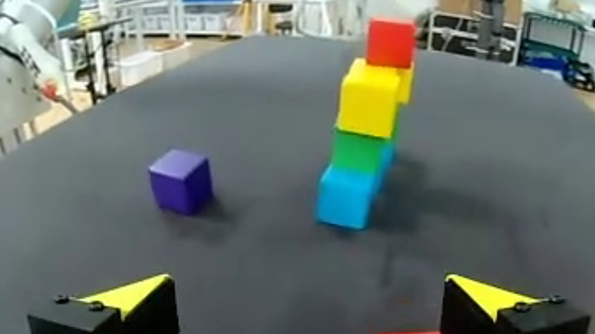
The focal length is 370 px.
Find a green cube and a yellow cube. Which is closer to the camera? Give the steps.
Green cube: at (356, 154), depth ≈ 22.2 cm
Yellow cube: at (368, 98), depth ≈ 19.9 cm
Depths: 19.9 < 22.2
Closer to the camera: yellow cube
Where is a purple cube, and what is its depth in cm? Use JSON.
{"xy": [181, 186], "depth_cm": 21.7}
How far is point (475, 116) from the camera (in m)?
0.408
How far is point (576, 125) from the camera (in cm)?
40.8
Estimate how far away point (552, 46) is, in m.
3.495
